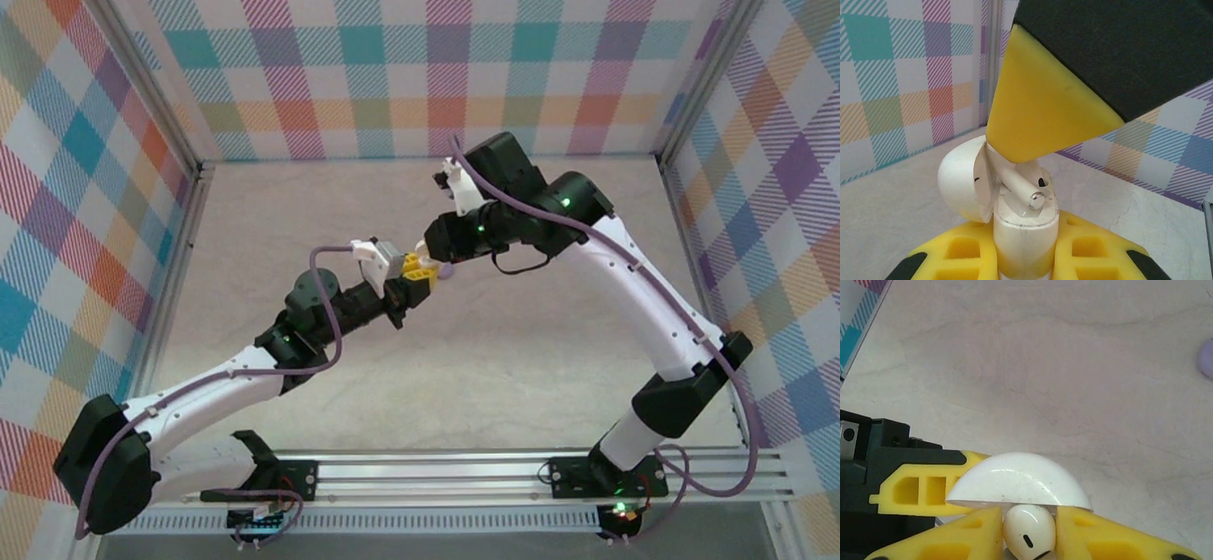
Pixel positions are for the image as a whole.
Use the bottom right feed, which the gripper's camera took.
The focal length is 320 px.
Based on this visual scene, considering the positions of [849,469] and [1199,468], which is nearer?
[849,469]

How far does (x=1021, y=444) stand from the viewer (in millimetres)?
444

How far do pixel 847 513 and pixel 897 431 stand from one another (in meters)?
0.047

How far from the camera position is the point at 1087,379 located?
0.415 m

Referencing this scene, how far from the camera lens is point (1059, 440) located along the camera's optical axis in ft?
1.385

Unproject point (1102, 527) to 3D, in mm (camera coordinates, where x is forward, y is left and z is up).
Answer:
(76, -18, -25)

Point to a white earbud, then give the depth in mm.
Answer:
(1029, 530), 90 mm

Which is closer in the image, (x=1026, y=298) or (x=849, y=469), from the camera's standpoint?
(x=849, y=469)

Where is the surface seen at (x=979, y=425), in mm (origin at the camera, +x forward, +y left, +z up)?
(475, 70, -8)

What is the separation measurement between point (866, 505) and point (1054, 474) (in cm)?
7.6

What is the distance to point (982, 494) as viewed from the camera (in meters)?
0.097

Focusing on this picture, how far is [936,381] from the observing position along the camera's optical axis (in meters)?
0.518

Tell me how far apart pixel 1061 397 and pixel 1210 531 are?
0.750ft

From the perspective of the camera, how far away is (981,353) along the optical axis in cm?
48.7

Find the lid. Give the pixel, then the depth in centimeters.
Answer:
(1014, 479), 9.5 centimeters

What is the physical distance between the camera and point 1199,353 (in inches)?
14.17

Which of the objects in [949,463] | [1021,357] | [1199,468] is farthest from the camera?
[1021,357]

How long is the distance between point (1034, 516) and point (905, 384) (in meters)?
0.509

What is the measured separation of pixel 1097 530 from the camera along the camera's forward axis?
7.5 cm
